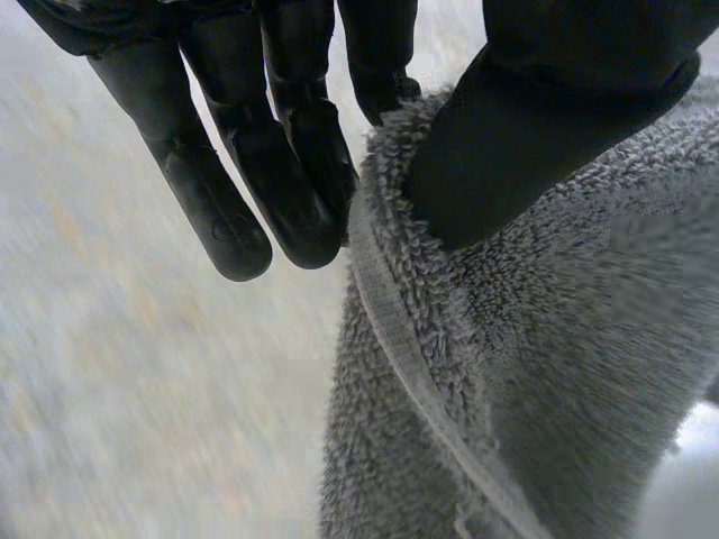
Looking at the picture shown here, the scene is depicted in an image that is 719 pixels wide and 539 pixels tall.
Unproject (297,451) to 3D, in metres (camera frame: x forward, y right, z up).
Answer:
(0.615, -0.089, -0.250)

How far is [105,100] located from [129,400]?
42.8cm

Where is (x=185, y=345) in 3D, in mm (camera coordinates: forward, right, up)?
(609, -242, -100)

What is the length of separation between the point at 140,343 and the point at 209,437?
15.9 cm

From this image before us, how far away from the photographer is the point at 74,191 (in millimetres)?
612

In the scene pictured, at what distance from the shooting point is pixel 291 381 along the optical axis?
62.7 cm

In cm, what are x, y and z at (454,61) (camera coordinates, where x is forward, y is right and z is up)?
(71.8, 15.4, 34.7)

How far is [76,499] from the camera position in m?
0.561

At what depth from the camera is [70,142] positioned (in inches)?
24.38

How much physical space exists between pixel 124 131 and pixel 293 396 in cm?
45.3

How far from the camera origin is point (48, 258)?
59.5cm

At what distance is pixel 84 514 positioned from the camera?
56.0 centimetres

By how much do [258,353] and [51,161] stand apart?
15.61 inches

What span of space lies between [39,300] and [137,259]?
0.134m

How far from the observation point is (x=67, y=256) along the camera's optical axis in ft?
1.966

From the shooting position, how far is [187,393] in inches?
23.66

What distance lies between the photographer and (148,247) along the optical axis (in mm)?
619

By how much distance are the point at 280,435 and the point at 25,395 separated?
13.13 inches
